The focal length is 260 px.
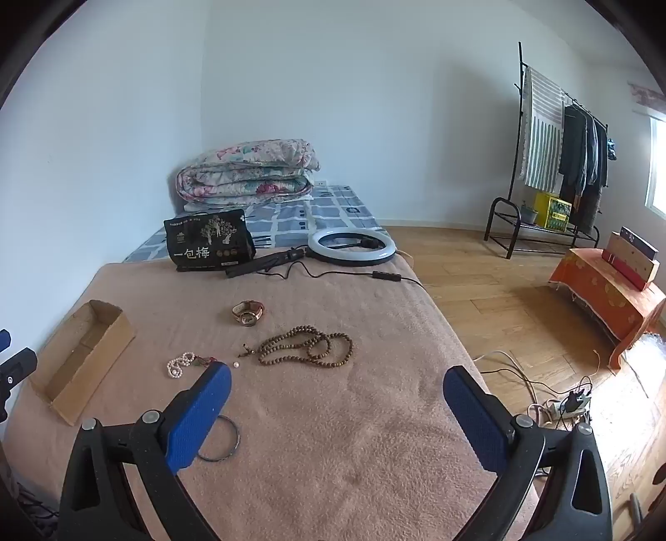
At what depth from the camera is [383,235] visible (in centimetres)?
78.2

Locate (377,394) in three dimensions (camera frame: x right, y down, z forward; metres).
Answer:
(0.060, 0.150, 0.338)

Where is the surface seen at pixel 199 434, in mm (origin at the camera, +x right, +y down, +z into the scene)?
(-52, 55, 76)

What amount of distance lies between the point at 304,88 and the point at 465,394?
1.81 meters

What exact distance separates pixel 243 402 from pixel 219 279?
14.43 inches

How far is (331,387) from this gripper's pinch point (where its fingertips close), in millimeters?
245

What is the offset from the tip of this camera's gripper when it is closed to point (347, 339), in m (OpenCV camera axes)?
(0.019, 0.048, 0.296)

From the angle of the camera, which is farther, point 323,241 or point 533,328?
point 533,328

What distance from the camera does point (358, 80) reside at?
1.27 meters

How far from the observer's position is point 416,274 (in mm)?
1301

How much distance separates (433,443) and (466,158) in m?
2.02

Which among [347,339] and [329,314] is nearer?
[347,339]

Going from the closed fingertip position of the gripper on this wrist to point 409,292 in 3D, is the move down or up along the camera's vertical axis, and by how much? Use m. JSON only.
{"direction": "up", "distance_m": 0.029}

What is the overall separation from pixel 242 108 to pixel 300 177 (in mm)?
774

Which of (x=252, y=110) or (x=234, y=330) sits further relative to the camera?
(x=252, y=110)

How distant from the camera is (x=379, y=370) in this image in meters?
0.38

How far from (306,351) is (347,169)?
1.54 meters

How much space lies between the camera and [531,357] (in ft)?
2.52

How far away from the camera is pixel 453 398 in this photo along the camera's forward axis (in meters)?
0.10

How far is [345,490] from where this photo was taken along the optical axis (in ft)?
0.73

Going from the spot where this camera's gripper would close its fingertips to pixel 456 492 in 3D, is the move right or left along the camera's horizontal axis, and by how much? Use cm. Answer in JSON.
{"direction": "right", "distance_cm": 14.2}

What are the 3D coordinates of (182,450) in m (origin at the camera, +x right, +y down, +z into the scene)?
(-0.052, 0.055, 0.063)

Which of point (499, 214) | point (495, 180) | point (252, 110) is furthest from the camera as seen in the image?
point (495, 180)

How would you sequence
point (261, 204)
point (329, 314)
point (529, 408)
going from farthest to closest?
point (261, 204)
point (529, 408)
point (329, 314)

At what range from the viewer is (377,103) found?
1.38m

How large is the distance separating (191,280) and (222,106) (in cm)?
141.7

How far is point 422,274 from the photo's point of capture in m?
1.29
